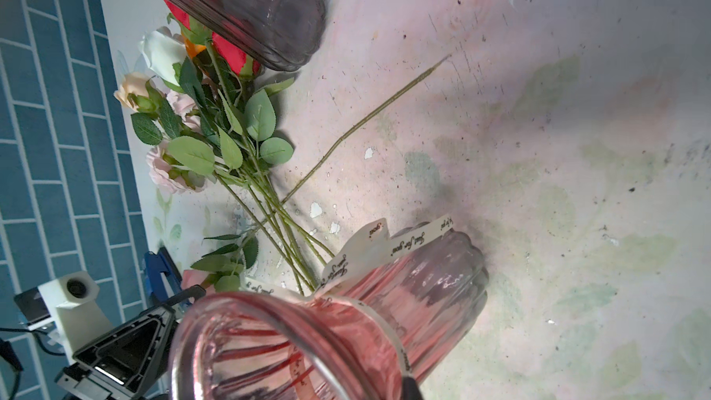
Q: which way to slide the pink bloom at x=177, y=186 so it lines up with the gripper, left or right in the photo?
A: right
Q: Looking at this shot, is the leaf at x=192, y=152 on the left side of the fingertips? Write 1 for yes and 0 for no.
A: 1
